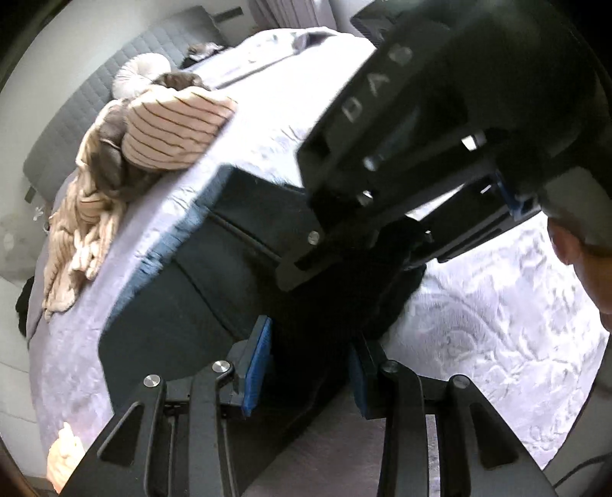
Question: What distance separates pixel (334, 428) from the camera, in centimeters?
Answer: The camera is 12.0 centimeters from pixel (334, 428).

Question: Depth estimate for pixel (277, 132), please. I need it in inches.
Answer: It's roughly 10.8 inches from the lens.

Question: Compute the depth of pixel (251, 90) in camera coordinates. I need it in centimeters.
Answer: 40.0 centimeters or so.

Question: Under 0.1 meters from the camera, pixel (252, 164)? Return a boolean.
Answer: false

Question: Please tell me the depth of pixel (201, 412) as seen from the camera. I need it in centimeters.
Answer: 5.1 centimeters from the camera.

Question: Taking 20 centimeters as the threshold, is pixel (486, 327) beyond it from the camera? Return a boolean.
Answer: false

